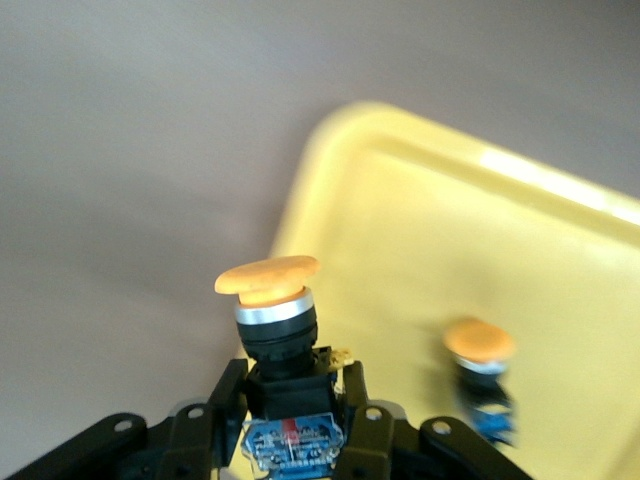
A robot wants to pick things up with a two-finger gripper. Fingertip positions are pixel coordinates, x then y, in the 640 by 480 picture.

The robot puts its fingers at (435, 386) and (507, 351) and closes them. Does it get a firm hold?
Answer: Yes

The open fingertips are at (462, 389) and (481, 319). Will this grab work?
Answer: No

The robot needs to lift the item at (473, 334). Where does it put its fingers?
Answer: [[437, 381], [510, 374]]

